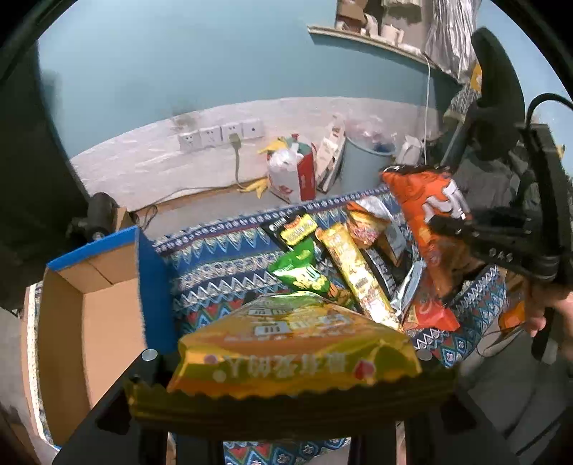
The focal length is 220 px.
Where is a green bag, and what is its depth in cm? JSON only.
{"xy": [304, 273], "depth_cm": 28.5}
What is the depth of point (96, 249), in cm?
24.1
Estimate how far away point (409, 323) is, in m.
0.283
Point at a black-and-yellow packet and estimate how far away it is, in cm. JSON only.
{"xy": [295, 229], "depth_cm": 36.6}
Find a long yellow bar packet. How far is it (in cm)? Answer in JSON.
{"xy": [352, 272], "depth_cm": 31.0}
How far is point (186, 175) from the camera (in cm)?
84.8
